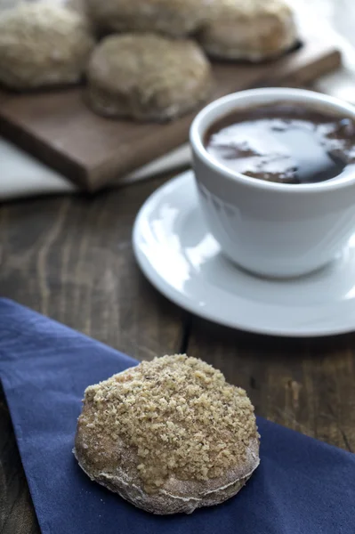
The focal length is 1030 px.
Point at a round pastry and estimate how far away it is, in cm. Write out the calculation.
Pixel: (169, 435)
Edge pixels: (78, 426), (258, 444)
Size in pixels = √((258 − 78)² + (444 − 426)²) = 181 px
True size ≈ 7.0 cm
Depth = focal length × true size / size in pixels = 1030 × 7.0 / 181 = 39.8 cm
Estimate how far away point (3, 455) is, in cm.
42.5
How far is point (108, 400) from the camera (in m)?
0.410
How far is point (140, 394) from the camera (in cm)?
40.9
